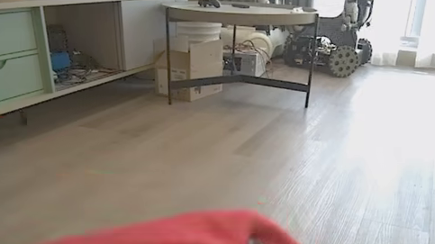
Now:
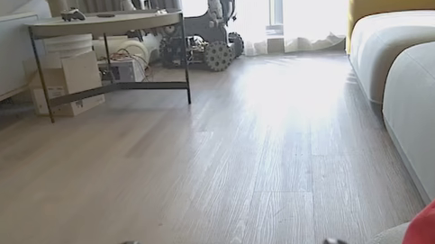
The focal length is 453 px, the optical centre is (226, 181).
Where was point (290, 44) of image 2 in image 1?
[422, 59]
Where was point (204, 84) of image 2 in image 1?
[324, 88]
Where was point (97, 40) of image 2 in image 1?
[226, 29]
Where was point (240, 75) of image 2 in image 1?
[362, 84]
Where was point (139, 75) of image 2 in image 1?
[259, 69]
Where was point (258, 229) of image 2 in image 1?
out of view
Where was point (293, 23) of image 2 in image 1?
[429, 38]
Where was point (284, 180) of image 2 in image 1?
[397, 213]
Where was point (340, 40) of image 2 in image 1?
out of view
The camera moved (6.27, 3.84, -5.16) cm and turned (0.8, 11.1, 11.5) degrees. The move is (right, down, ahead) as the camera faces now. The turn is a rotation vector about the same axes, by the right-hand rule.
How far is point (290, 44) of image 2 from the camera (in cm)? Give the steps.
Same point in image 1: (422, 59)
Lens distortion: small
Corrected for the turn = (422, 59) rotated by (-0.8, -11.1, -11.5) degrees = (299, 46)
Parallax in x = 299 - 290 = 9 px, too small to triangulate
Estimated depth ≈ 385.1 cm
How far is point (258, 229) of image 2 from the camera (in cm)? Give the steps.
Same point in image 1: out of view, so can't triangulate
Estimated depth ≈ 118.5 cm
